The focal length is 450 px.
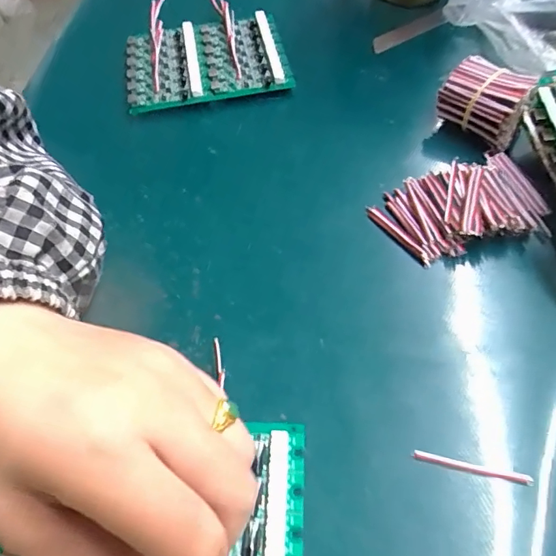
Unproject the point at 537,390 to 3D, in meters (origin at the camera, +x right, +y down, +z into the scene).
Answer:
(0.124, 0.054, 0.217)

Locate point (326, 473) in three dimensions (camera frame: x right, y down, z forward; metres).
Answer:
(0.022, 0.087, 0.202)

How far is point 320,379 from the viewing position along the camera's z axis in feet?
0.732

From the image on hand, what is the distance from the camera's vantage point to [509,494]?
19.2cm

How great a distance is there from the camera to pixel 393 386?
8.52 inches

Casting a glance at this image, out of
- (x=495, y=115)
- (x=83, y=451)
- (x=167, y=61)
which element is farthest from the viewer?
(x=167, y=61)

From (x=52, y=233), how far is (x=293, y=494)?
0.159m

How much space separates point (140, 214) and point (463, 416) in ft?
0.725

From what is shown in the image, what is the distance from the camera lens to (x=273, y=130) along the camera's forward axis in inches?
12.94

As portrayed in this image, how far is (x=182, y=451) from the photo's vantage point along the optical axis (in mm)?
145

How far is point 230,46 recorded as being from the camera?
1.192ft

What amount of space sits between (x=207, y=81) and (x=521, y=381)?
29.8cm

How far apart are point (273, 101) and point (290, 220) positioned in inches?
4.66

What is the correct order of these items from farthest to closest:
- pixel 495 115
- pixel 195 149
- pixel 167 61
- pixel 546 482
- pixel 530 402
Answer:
pixel 167 61
pixel 195 149
pixel 495 115
pixel 530 402
pixel 546 482

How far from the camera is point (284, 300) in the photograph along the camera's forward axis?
253 millimetres

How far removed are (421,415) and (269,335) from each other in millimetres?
84

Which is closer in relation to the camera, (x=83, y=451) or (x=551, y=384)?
(x=83, y=451)

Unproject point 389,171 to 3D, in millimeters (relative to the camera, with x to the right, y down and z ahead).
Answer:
(73, -70, 296)

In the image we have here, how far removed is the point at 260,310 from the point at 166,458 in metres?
0.118

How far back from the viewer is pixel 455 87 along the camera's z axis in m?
0.290

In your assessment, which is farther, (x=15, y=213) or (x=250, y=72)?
(x=250, y=72)

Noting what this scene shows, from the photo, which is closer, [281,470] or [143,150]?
[281,470]

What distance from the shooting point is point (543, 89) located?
27.0 centimetres
